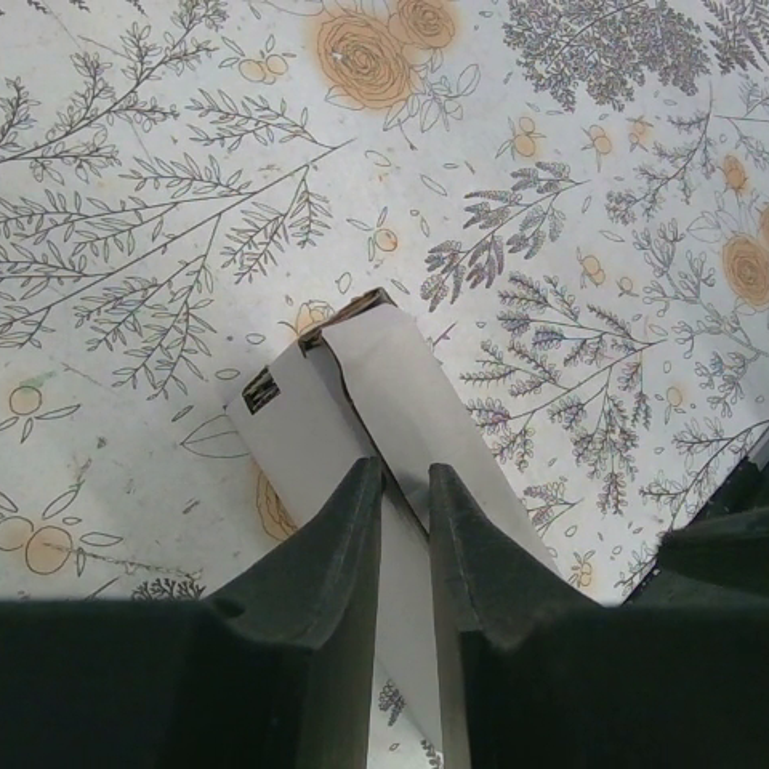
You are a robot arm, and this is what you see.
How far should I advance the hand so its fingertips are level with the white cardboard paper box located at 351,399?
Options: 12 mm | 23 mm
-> 12 mm
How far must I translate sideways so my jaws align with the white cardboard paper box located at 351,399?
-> left: 12 mm
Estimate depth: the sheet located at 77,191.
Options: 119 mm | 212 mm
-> 212 mm
